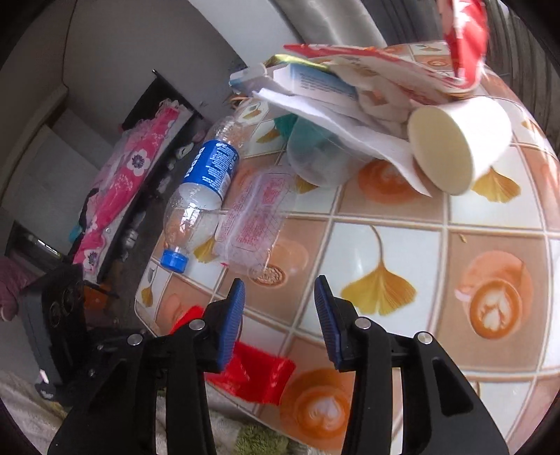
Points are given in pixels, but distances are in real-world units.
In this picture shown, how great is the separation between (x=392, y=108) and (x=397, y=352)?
0.215 meters

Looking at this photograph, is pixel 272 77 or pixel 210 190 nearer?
pixel 272 77

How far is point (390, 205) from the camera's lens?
0.524ft

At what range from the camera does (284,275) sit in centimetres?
18.3

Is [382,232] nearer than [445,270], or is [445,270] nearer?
[445,270]

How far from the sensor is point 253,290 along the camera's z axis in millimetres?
191

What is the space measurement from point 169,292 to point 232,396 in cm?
16.5

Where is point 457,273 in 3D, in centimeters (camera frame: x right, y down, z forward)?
(12.1, 2.7, 10.6)

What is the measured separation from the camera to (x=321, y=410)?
0.109 meters

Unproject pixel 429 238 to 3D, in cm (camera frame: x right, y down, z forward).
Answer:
(11.1, 0.4, 12.9)

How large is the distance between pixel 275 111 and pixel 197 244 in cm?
17.3

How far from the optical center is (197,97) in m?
1.809

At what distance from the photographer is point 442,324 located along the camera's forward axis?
0.098 metres

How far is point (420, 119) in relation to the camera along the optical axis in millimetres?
114

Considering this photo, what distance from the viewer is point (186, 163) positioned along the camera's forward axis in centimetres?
195.9

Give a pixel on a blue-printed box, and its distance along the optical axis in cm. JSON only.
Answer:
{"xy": [315, 84], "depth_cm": 15.9}

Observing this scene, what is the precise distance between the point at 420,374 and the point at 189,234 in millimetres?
237
